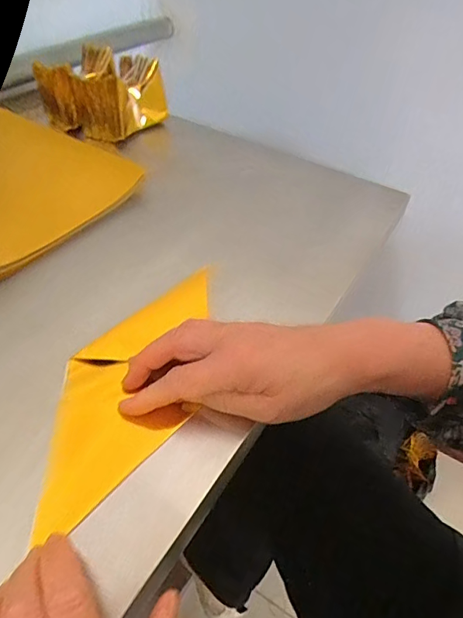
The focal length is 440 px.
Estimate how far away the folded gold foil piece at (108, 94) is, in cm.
58.2
